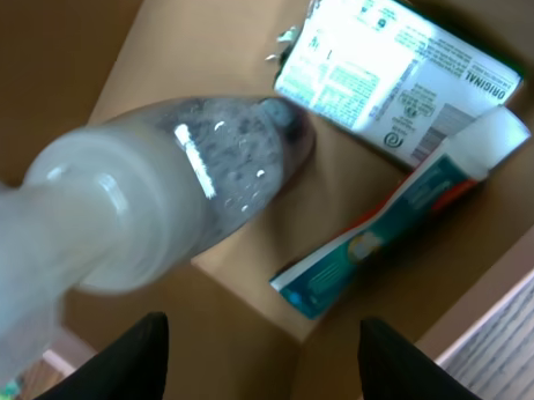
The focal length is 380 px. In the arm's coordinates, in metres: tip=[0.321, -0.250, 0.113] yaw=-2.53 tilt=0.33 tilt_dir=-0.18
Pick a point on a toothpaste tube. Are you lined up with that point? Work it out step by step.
Toothpaste tube: at (312, 282)
Going straight down, the gripper lands at: (313, 213)
Offset right in the image: about 0.002 m
Offset up in the image: about -0.036 m
Image right, in the arm's axes = (cos(yaw), sin(yaw)) = (cos(-2.53), sin(-2.53)) = (-0.819, -0.574)
Image up, in the arm's axes = (-sin(yaw), cos(yaw)) = (0.574, -0.819)
Move = offset right * image right + offset up * image up = 0.002 * (-0.819, -0.574) + (-0.036) * (0.574, -0.819) = (-0.022, 0.028) m
Goal = tip + move = (0.321, -0.250) + (-0.022, 0.028) = (0.299, -0.222) m
Length of the move = sqrt((-0.022)^2 + 0.028^2) = 0.036 m
Lined up (within 0.02 m)? 0.036 >= 0.02, so no
